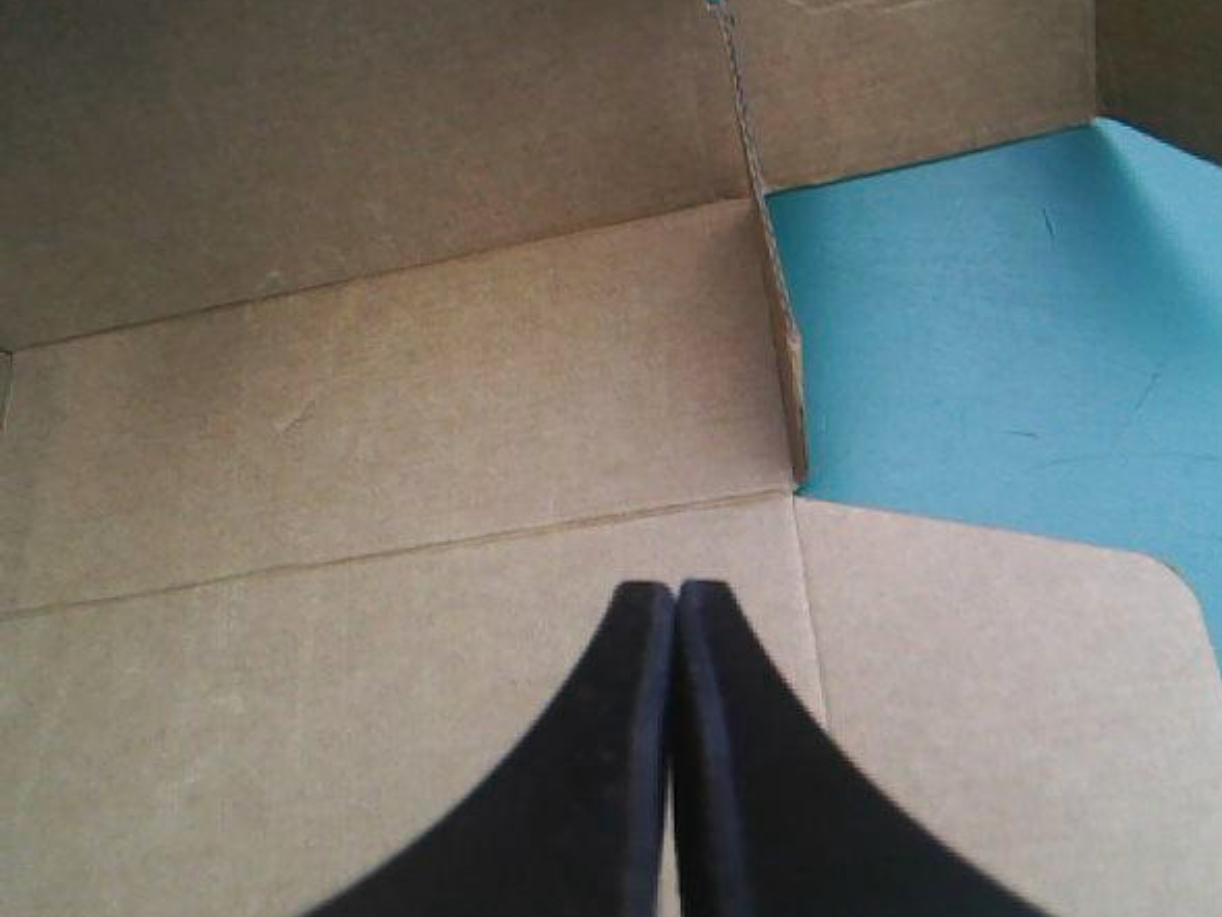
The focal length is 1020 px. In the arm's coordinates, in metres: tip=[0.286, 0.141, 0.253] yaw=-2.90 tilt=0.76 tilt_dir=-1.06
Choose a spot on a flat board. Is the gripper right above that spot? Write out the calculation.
Flat board: at (376, 413)
Where the gripper would land: (816, 723)
Error right in the image ≈ -0.140 m
Error up in the image ≈ 0.096 m
Image right, in the arm's axes = (cos(yaw), sin(yaw)) = (cos(-2.90), sin(-2.90)) = (-0.971, -0.239)
Image up, in the arm's axes = (-sin(yaw), cos(yaw)) = (0.239, -0.971)
Move = error right * image right + error up * image up = -0.140 * (-0.971, -0.239) + 0.096 * (0.239, -0.971) = (0.159, -0.060) m
Target = tip + move = (0.286, 0.141) + (0.159, -0.060) = (0.445, 0.081) m
Distance to move = sqrt(0.159^2 + (-0.060)^2) = 0.170 m
Lined up (within 0.02 m)? 0.170 >= 0.02, so no
